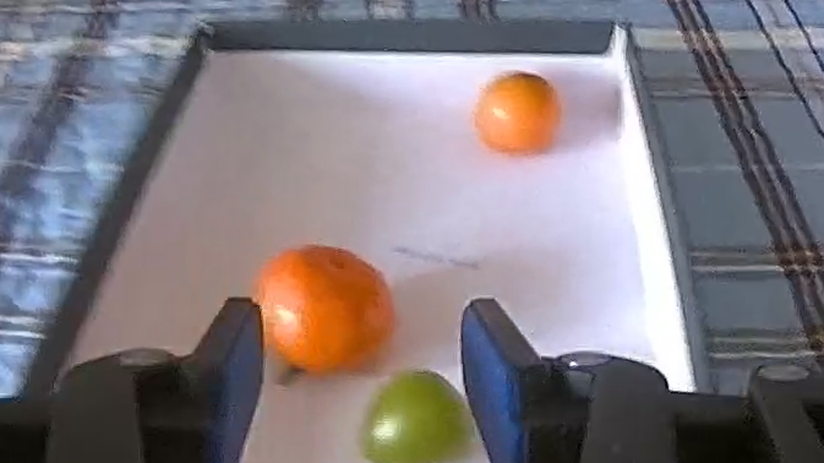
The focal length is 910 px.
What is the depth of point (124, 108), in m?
0.391
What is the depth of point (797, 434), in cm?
7.3
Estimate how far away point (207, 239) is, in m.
0.312
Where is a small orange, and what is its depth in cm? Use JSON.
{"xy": [518, 110], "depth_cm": 32.6}
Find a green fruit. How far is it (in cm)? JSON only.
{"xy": [416, 419], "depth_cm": 21.9}
